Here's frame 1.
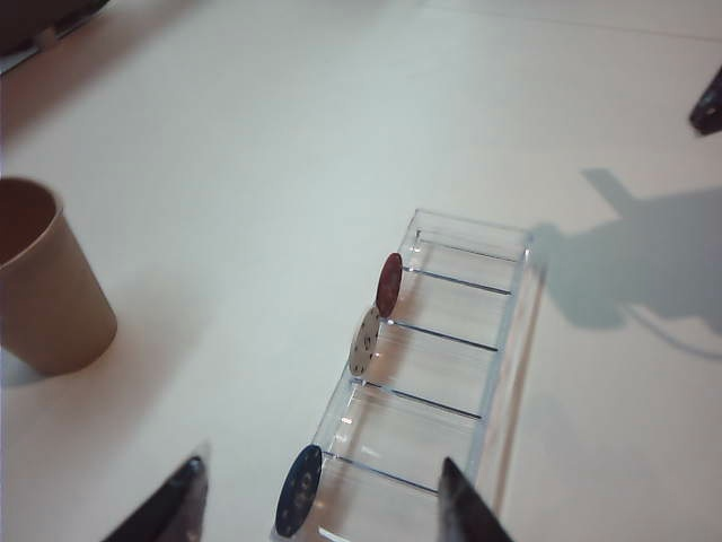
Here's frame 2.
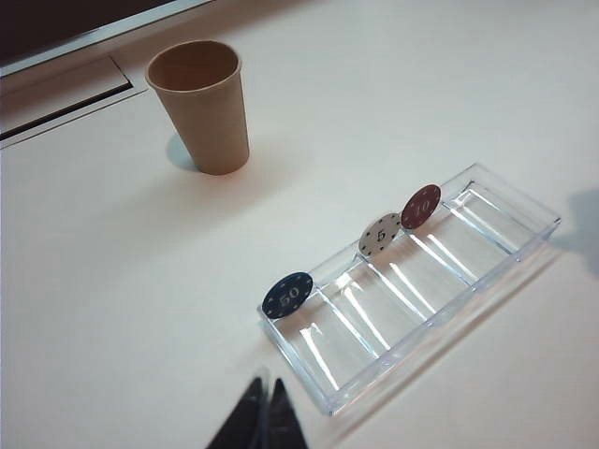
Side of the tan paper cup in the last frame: left.
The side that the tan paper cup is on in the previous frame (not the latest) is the left.
